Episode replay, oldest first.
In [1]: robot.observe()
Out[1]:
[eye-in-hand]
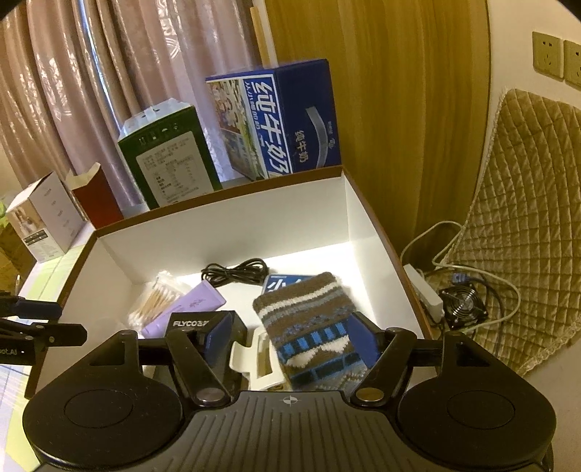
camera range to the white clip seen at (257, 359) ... 23.1 cm
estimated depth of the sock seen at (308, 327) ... 22.7 cm
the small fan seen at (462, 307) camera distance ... 55.7 cm
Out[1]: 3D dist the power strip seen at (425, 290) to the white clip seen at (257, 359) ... 47.6 cm
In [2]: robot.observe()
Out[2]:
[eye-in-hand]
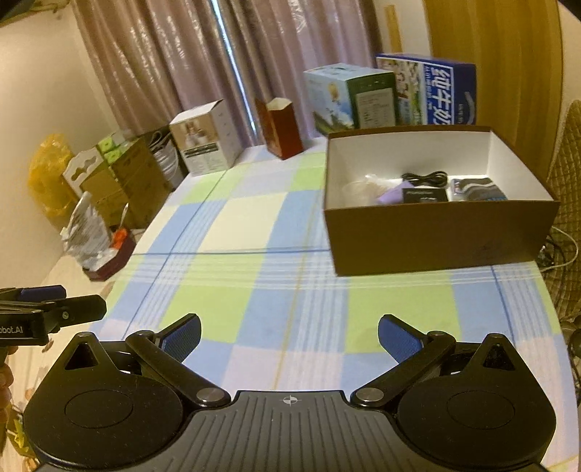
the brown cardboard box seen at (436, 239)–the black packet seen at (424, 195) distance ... 12.2 cm
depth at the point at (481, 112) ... 56.7 cm
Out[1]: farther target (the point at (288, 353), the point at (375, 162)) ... the point at (375, 162)
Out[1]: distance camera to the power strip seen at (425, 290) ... 56.3 cm
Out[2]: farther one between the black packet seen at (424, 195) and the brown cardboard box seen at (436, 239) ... the black packet
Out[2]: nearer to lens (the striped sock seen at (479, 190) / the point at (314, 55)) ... the striped sock seen at (479, 190)
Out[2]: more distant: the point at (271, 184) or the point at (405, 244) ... the point at (271, 184)
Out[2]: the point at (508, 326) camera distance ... 25.4 cm
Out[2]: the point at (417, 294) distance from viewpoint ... 33.3 cm
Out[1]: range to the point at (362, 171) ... 58.1 cm
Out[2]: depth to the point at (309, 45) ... 111.8 cm
